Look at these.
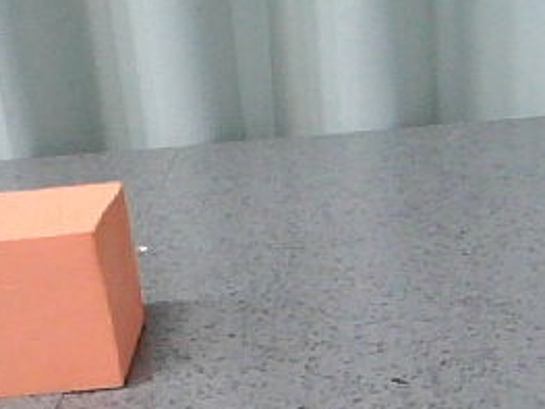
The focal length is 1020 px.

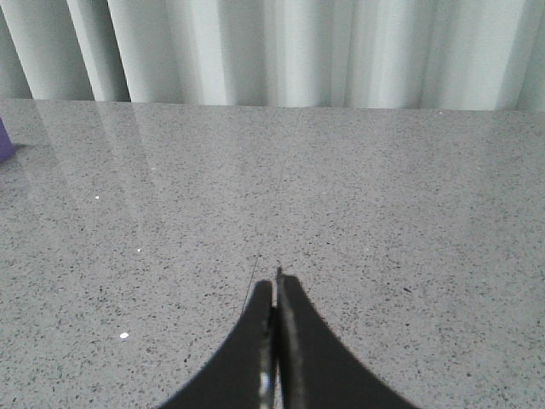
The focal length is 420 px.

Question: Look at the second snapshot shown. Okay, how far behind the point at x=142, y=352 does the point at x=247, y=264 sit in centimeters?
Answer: Roughly 6.6 centimeters.

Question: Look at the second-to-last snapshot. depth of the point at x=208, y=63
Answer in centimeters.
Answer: Roughly 70.8 centimeters.

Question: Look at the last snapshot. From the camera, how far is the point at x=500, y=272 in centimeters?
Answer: Roughly 33.9 centimeters.

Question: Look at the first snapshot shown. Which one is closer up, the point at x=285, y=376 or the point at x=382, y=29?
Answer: The point at x=285, y=376.

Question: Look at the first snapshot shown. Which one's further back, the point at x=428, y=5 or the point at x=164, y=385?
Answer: The point at x=428, y=5.

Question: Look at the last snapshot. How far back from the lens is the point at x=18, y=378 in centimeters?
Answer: Roughly 27.8 centimeters.

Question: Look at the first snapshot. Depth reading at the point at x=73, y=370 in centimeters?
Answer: Roughly 37.6 centimeters.

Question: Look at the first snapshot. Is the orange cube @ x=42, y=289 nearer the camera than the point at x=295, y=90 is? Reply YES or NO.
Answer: YES.

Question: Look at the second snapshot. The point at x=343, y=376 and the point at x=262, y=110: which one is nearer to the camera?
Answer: The point at x=343, y=376.

